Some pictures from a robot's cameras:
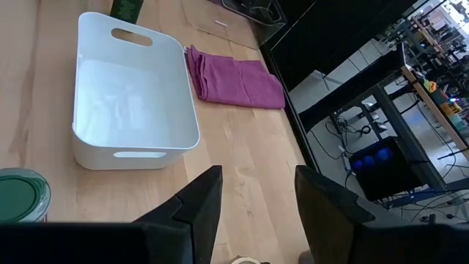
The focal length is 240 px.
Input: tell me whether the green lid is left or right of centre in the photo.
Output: Left
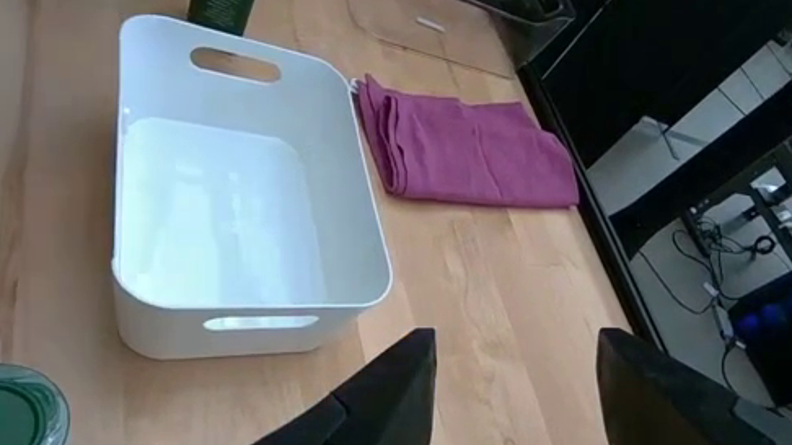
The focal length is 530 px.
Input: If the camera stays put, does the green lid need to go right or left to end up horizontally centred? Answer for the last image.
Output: Right
